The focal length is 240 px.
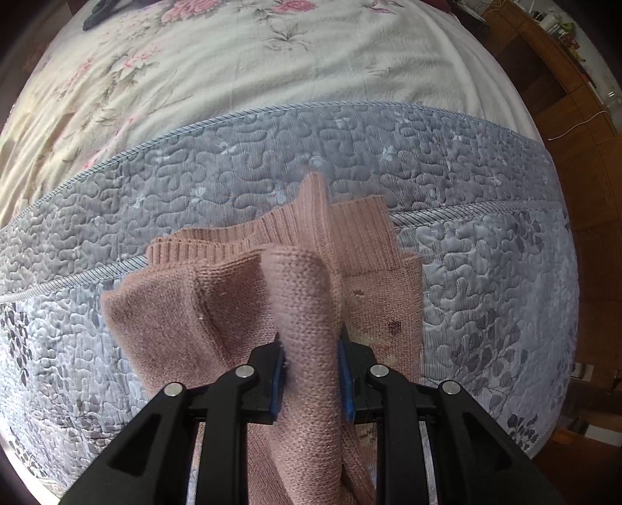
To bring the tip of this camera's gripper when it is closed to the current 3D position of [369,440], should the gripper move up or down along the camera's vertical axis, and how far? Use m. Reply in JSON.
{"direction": "down", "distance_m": 0.149}

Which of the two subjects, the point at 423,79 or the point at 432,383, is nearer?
the point at 432,383

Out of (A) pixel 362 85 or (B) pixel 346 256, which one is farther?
(A) pixel 362 85

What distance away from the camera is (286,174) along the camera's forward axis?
0.785 feet

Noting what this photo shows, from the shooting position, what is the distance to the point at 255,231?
8.34 inches

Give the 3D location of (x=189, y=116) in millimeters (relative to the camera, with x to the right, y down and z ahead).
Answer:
(-159, -194, 238)

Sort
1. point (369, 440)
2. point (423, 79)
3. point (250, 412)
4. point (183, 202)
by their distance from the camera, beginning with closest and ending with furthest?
point (250, 412) → point (369, 440) → point (183, 202) → point (423, 79)

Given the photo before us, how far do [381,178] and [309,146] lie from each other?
8.6 cm

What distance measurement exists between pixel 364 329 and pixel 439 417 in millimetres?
140

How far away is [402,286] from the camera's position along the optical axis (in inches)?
8.24

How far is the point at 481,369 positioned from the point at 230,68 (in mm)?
535

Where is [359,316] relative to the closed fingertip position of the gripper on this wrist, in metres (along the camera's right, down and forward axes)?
(0.042, 0.010, 0.070)

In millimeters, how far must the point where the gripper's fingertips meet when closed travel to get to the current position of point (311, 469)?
77

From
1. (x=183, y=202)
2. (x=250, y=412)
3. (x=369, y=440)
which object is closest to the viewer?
(x=250, y=412)

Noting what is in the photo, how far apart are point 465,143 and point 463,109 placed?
0.270 feet

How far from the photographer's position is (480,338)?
0.735 ft

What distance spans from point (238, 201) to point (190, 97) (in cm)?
19.0

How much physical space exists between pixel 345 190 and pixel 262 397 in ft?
0.706

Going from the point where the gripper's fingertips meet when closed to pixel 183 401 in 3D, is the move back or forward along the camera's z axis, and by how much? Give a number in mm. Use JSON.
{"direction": "back", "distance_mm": 68}

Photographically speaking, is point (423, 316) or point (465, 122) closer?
point (423, 316)

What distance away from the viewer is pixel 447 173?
24.6 cm

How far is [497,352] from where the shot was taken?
0.226 m

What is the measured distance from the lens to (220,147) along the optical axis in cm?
24.0

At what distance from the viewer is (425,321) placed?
0.224 metres

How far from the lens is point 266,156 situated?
24.0 centimetres

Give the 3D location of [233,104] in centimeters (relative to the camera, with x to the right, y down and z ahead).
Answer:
(-9.9, -20.4, 24.3)

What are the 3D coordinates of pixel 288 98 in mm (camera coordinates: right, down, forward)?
(-28, -208, 246)
